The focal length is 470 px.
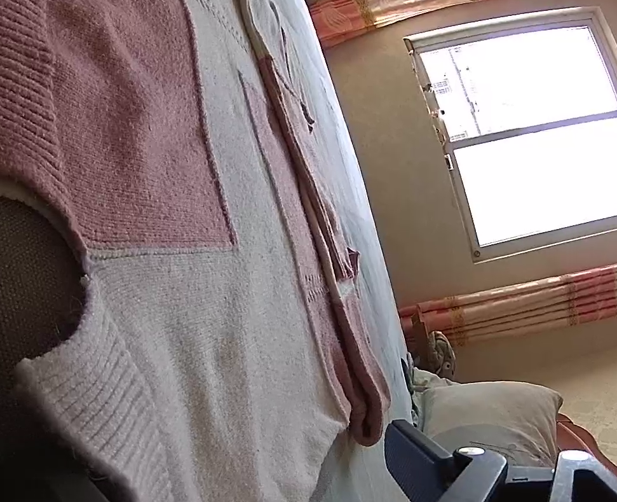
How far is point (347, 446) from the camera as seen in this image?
401 mm

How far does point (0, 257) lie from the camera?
0.355ft

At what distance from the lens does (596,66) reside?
2.543 meters

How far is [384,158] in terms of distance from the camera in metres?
2.715

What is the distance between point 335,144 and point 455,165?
1952 mm

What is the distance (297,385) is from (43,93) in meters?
0.231

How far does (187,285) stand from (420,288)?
8.505 feet

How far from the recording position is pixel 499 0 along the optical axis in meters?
2.553

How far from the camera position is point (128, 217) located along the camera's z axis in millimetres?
165

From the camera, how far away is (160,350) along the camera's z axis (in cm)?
16.2

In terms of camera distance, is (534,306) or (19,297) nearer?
(19,297)

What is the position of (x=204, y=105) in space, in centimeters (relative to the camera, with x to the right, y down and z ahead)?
(-6.0, -8.8, 27.0)

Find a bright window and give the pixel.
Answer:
[536, 127]

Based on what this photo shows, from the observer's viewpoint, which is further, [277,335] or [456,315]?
[456,315]

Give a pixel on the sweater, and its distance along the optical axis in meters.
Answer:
[137, 132], 0.186 meters

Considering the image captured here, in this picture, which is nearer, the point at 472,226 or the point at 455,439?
the point at 455,439

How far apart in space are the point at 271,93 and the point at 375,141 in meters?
2.354

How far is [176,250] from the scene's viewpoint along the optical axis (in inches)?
7.61

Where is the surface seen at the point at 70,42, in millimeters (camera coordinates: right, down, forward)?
(-88, -83, 153)
